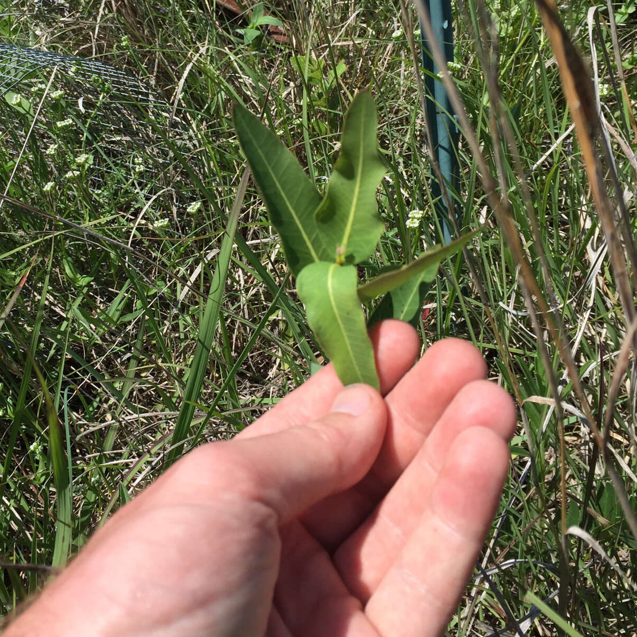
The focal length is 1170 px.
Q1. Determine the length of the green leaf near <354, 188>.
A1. Approximately 0.055 m.

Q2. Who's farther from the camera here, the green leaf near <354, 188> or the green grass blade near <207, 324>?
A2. The green grass blade.

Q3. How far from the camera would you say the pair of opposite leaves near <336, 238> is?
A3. Approximately 0.388 m.

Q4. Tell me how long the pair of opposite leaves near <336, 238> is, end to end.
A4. Approximately 0.102 m.

